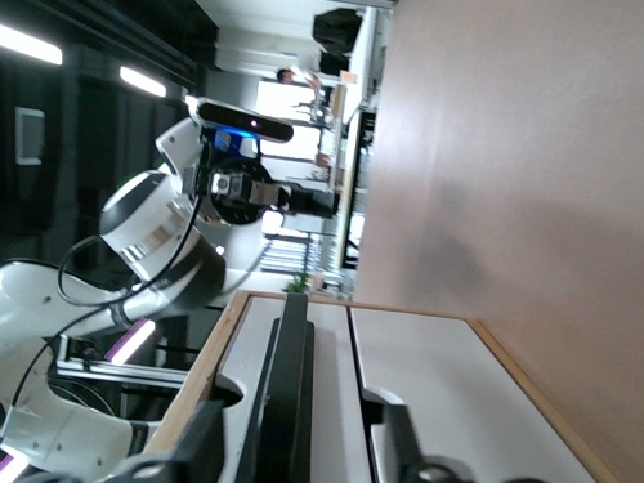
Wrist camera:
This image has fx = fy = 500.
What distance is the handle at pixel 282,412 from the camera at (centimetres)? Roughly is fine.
It's roughly 20 cm from the lens.
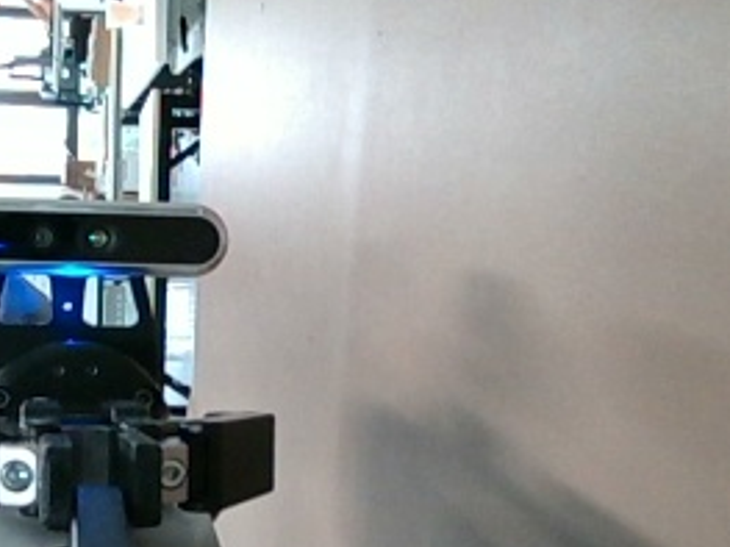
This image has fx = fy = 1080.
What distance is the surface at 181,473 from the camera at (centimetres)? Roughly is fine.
It's roughly 28 cm from the lens.
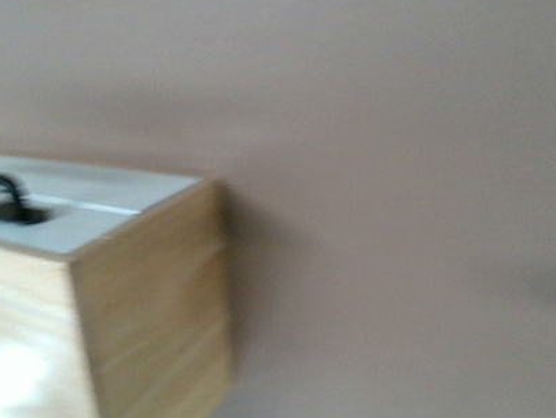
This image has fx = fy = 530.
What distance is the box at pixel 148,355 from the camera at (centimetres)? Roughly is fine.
It's roughly 46 cm from the lens.
